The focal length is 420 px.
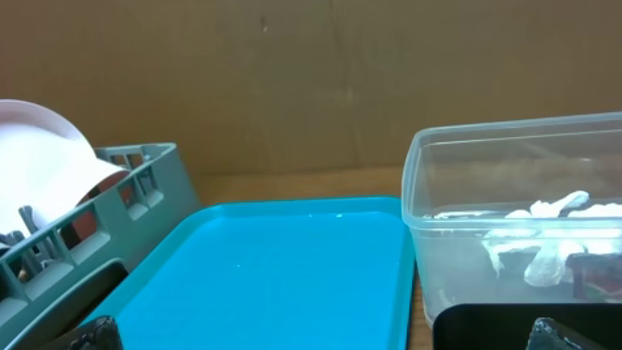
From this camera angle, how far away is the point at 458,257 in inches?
11.51

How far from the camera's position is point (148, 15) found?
649 millimetres

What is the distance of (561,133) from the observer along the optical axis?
0.402m

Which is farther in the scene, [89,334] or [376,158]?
[376,158]

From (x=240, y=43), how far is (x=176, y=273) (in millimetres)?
339

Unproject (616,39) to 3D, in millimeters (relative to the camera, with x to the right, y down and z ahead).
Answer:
(355, -157, 481)

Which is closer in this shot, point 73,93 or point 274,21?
point 274,21

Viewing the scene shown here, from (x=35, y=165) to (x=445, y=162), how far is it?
0.532 metres

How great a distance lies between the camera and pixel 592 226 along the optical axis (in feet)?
0.826

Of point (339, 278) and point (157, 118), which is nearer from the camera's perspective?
point (339, 278)

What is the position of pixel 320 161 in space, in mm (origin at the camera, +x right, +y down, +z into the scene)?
(15, -21, 672)

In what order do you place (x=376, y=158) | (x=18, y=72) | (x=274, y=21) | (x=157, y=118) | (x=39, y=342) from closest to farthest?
(x=39, y=342) → (x=274, y=21) → (x=376, y=158) → (x=157, y=118) → (x=18, y=72)

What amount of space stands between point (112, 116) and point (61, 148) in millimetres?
166

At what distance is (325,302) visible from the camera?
0.384 meters

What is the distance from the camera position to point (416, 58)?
55.8cm

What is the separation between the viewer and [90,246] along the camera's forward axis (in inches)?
17.73

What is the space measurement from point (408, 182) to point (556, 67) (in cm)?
31.2

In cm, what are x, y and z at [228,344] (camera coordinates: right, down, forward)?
(-7.0, 14.4, 35.8)

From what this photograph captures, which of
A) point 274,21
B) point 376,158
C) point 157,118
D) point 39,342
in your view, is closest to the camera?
point 39,342

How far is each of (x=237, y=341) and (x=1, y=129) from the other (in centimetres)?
44.9

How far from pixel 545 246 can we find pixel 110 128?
2.409 ft

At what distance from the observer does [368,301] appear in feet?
1.229

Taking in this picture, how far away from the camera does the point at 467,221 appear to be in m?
0.275
